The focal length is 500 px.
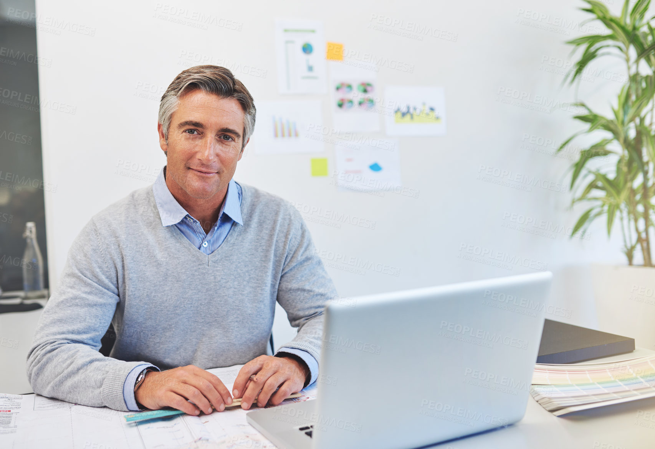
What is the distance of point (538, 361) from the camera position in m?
1.11

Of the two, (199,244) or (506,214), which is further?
(506,214)

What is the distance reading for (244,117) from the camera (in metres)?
1.42

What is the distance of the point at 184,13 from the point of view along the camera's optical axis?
226 cm

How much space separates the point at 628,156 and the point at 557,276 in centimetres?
78

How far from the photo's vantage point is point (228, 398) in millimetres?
923

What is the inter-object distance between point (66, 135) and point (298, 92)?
1053 mm

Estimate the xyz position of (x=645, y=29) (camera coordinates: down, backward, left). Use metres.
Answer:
(-1.12, -2.86, -1.83)

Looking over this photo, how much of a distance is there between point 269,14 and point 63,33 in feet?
2.96

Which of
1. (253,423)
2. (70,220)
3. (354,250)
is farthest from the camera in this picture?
(354,250)

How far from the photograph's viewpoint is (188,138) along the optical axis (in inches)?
53.4

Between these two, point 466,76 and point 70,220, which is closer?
point 70,220

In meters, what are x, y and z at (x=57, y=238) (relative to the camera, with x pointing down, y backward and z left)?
(0.06, -2.12, 1.15)

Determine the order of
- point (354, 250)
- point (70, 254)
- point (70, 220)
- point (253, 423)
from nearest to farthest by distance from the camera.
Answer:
1. point (253, 423)
2. point (70, 254)
3. point (70, 220)
4. point (354, 250)

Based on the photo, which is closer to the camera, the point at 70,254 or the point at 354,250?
the point at 70,254

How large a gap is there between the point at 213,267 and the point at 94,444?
60 centimetres

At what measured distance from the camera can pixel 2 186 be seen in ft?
6.63

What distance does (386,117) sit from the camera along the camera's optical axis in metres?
2.59

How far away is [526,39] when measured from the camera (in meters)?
2.79

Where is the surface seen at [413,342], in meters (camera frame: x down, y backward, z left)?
(0.16, -0.69, -0.12)

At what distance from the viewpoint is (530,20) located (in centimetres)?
279

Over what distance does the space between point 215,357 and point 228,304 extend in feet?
0.48

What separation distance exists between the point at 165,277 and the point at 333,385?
2.55 ft
